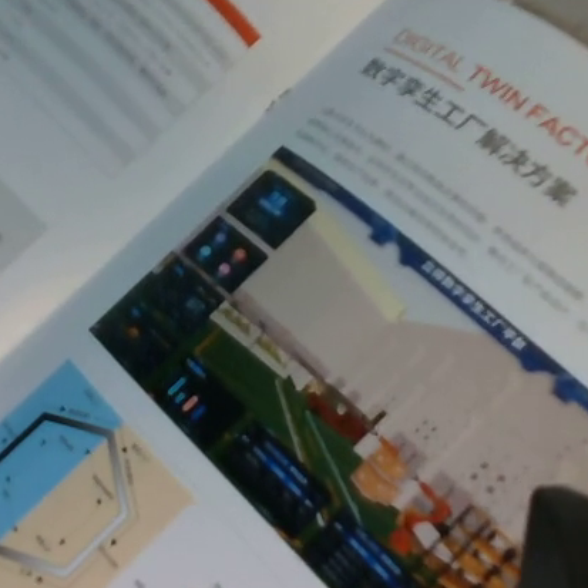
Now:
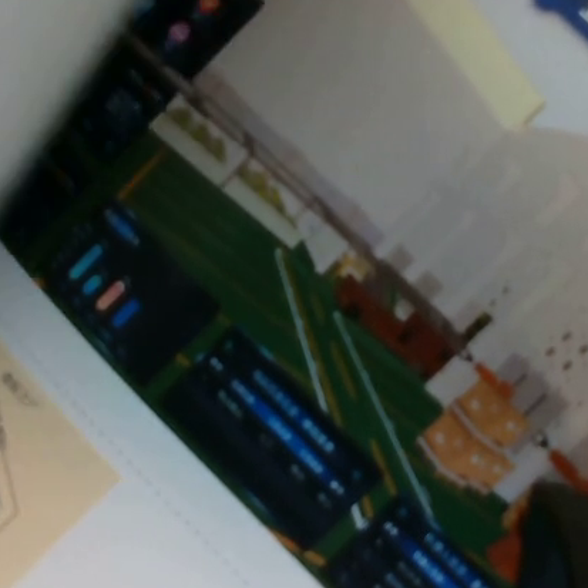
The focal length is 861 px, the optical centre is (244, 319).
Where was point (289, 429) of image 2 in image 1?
[283, 471]
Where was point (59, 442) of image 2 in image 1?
[160, 481]
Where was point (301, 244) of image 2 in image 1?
[288, 376]
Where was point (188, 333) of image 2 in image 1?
[230, 423]
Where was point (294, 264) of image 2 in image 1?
[285, 386]
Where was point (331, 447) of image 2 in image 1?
[305, 481]
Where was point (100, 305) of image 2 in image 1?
[184, 408]
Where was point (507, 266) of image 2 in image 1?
[393, 388]
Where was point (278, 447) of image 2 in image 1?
[277, 482]
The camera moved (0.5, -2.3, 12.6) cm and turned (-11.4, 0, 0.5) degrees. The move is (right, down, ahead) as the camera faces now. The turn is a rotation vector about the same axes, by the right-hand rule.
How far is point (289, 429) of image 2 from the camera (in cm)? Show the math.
In image 1: (283, 471)
Lens distortion: small
With the camera's turn undone = (283, 471) rotated by (11.4, 0, -0.5) degrees = (283, 298)
Disparity in y = 298 - 429 = -131 px
Pixels from centre = 298 - 319 = -21 px
Depth = (focal length × move down - pixels from centre × move ahead) / disparity = (861 × (-2.3) - (-21) × 12.6) / (-131) = (-1980.3 - (-264.6)) / (-131) = -1715.7 / (-131) = 13.1 cm
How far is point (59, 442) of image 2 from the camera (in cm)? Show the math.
In image 1: (160, 481)
Lens distortion: small
With the camera's turn undone = (160, 481) rotated by (11.4, 0, -0.5) degrees = (162, 309)
Disparity in y = 309 - 442 = -133 px
Pixels from centre = 309 - 319 = -10 px
Depth = (focal length × move down - pixels from centre × move ahead) / disparity = (861 × (-2.3) - (-10) × 12.6) / (-133) = (-1980.3 - (-126)) / (-133) = -1854.3 / (-133) = 13.9 cm
